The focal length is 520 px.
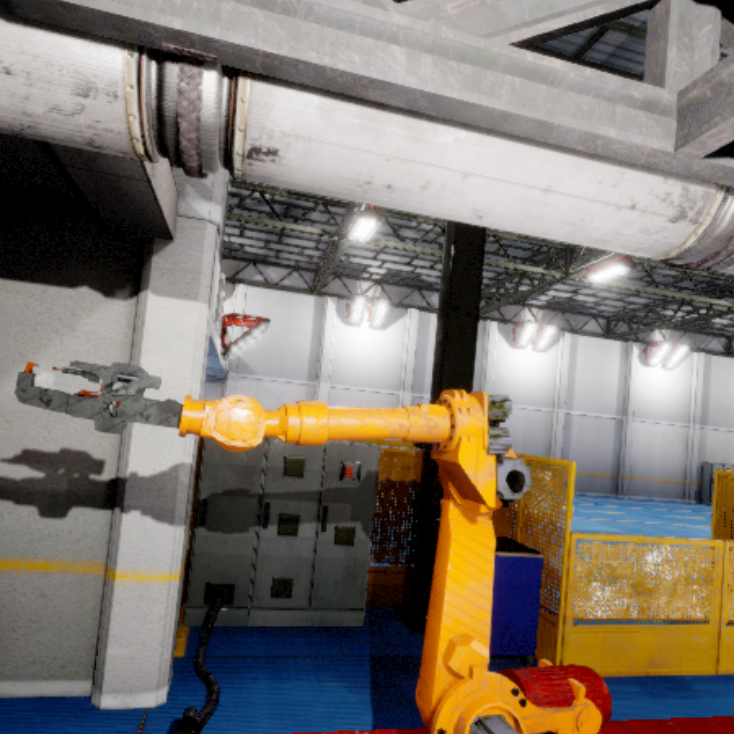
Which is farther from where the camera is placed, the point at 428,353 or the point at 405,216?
the point at 428,353

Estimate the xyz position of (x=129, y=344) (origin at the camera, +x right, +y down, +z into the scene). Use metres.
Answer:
(-2.01, -0.18, 4.43)

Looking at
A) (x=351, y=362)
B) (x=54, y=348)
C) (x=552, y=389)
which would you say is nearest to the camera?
(x=54, y=348)

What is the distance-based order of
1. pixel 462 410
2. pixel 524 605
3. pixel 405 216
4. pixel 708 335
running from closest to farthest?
pixel 462 410 < pixel 524 605 < pixel 405 216 < pixel 708 335

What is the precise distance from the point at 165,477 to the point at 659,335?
2929 centimetres

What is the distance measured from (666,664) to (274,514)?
4.67 meters

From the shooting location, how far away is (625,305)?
2472cm

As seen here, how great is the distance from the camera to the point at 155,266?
14.2ft

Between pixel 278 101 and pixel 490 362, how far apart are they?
24.3 metres

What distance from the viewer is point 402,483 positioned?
281 inches

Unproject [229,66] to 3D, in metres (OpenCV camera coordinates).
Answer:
(-0.39, -0.84, 1.52)

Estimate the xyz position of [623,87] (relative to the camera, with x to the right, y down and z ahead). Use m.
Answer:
(0.81, -0.88, 1.72)

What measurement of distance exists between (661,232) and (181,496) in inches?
150

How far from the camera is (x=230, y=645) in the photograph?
528cm

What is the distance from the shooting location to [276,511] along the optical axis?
5.96 m

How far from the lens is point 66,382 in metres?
4.29

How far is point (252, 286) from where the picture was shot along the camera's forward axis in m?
23.0

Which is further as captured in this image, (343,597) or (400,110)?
(343,597)

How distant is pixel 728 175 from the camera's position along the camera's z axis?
6.06ft

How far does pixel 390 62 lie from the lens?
5.18 ft

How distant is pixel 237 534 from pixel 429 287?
2040cm

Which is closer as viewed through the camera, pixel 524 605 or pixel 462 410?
pixel 462 410

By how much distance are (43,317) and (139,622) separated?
260 centimetres
